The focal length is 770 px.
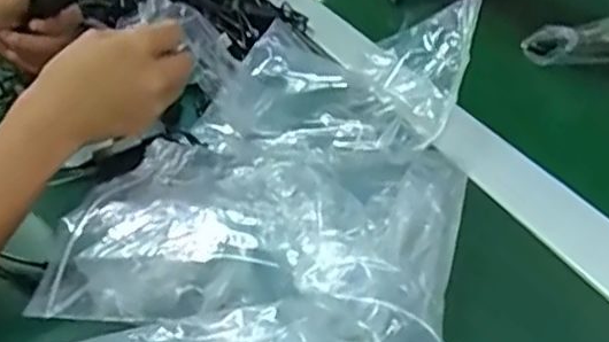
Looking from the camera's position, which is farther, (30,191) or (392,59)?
(392,59)

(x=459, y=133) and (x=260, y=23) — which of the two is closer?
(x=459, y=133)

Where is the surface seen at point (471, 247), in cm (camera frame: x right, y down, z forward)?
(13.4, 6.1, 61.5)

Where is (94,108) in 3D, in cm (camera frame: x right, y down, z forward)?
(-13.7, -4.1, 50.1)

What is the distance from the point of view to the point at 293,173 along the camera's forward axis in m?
0.530

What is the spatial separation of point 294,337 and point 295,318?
0.046 ft

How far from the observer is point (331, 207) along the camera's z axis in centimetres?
51.2

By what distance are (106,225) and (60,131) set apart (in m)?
0.066

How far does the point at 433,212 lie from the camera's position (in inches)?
19.56

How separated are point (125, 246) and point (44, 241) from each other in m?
0.084

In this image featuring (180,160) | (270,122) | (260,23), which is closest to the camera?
(180,160)

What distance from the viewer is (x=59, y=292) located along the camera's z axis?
0.452 metres

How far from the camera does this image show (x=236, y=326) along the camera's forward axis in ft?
1.196

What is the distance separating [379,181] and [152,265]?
0.637ft

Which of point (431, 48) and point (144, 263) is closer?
point (144, 263)

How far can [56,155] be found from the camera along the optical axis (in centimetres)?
49.4

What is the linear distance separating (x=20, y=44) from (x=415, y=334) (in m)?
0.409

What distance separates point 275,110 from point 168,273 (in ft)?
0.751

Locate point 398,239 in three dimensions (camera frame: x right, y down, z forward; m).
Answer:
(0.058, 0.042, 0.474)

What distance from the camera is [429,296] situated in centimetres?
43.3

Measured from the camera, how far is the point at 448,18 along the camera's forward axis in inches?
26.01

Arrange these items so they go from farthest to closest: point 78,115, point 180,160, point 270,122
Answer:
point 270,122 → point 180,160 → point 78,115

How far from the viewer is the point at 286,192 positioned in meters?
0.526
